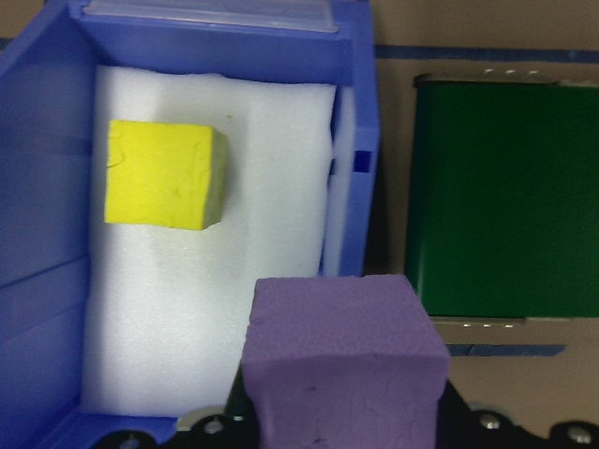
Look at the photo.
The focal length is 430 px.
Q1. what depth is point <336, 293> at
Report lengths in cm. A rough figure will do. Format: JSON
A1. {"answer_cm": 15}

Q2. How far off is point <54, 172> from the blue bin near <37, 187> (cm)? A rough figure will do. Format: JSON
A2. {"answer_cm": 2}

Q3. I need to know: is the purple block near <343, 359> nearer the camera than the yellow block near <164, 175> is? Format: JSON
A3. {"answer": true}

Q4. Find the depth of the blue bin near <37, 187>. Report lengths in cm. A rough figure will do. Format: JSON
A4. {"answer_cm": 26}

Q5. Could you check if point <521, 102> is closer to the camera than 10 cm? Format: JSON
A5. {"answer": false}

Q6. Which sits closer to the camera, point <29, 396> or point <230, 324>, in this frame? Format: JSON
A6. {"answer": "point <29, 396>"}

